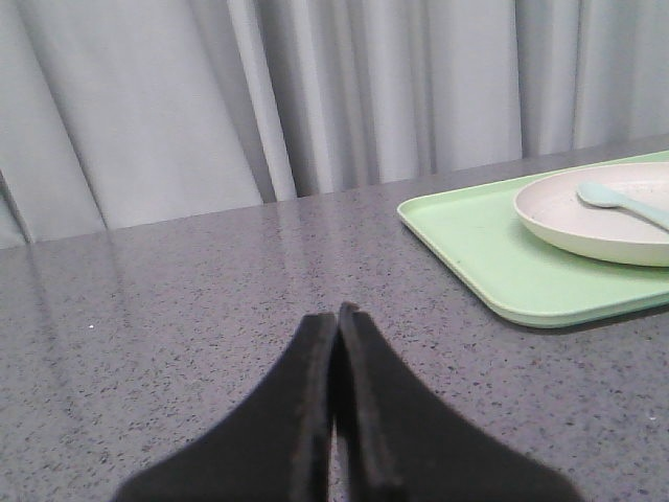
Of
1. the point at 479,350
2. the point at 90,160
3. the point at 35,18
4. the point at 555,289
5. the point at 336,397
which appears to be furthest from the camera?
the point at 90,160

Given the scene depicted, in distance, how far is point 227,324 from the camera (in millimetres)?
359

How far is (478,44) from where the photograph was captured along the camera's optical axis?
24.35 inches

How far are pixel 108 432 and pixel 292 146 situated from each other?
439 millimetres

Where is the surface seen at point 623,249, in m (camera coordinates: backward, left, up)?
(-0.325, -0.181, -0.014)

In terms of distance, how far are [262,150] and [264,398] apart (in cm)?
58.0

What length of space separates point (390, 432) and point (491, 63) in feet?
2.07

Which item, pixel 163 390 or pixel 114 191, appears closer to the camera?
pixel 163 390

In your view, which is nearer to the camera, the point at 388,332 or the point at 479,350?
the point at 479,350

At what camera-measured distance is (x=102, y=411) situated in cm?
28.5

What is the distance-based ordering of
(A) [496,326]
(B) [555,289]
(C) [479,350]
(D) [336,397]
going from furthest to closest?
(B) [555,289] > (A) [496,326] > (C) [479,350] > (D) [336,397]

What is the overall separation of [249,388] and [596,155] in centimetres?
54.1

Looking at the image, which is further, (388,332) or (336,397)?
(388,332)

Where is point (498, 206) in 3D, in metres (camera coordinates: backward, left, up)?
(-0.501, -0.159, 0.021)

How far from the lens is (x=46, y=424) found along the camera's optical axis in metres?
0.28

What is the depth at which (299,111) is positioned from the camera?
0.63 meters

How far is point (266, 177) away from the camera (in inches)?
25.69

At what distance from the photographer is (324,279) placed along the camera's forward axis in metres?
0.41

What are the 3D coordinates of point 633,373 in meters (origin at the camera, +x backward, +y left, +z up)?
(-0.248, -0.143, -0.070)

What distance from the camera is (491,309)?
1.015 feet

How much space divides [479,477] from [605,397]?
213 mm

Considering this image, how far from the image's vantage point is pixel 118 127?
0.60 meters

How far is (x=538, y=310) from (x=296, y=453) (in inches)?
11.00
